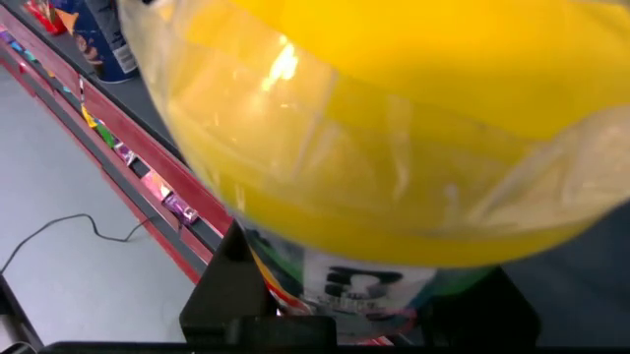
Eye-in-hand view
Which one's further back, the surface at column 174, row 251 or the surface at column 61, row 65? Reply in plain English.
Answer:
Seen from the camera, of the surface at column 174, row 251 and the surface at column 61, row 65 the further one is the surface at column 174, row 251.
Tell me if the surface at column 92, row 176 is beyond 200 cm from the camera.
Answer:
No.
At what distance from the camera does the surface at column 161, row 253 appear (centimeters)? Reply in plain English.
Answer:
In this image, the depth of the surface at column 161, row 253 is roughly 126 cm.
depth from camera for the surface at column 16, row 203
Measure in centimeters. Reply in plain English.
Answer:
The estimated depth of the surface at column 16, row 203 from the camera is 145 cm.
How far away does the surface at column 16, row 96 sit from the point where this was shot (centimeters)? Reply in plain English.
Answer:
Seen from the camera, the surface at column 16, row 96 lies at a depth of 181 cm.
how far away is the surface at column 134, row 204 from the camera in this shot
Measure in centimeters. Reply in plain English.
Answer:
From the viewpoint of this photo, the surface at column 134, row 204 is 128 cm away.
